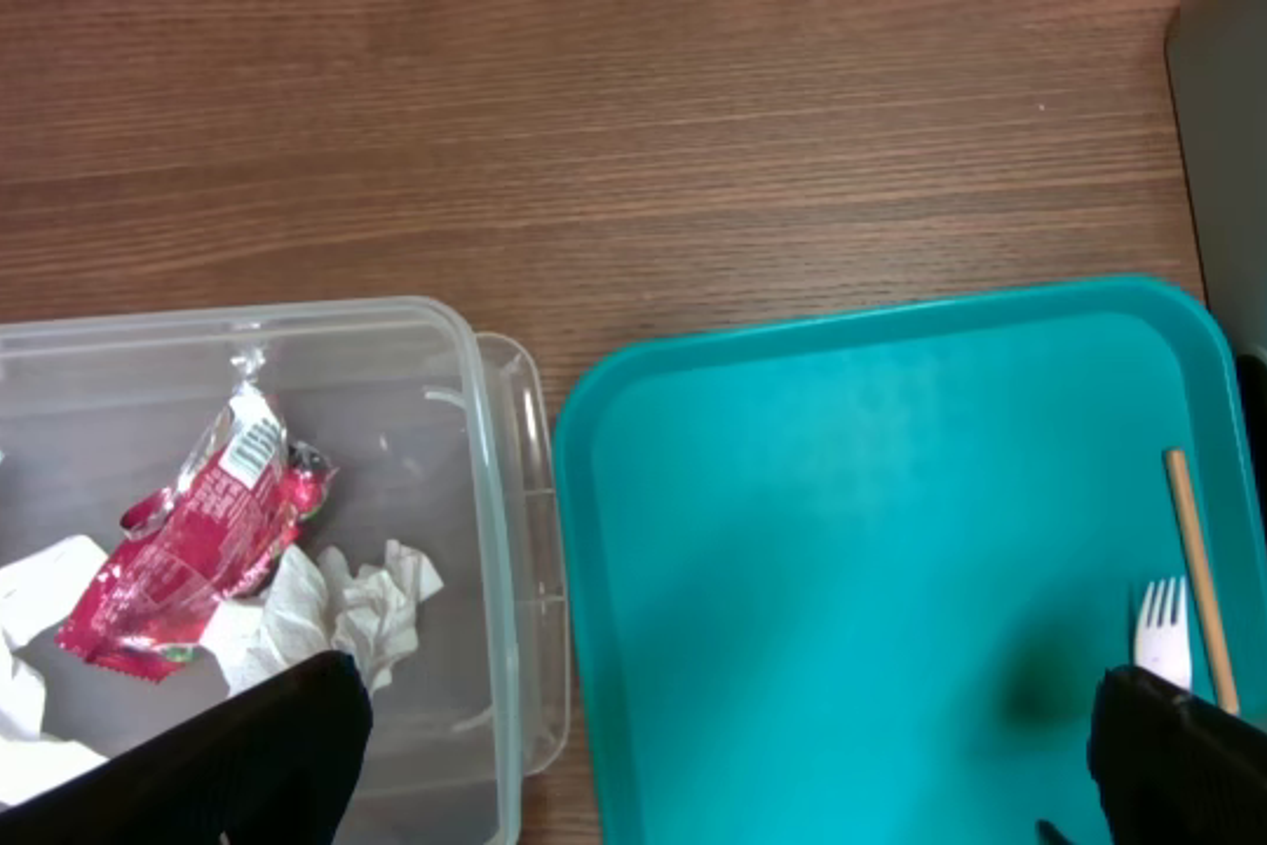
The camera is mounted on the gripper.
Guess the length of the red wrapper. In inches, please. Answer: 4.6
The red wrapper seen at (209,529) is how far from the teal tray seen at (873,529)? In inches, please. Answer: 10.7
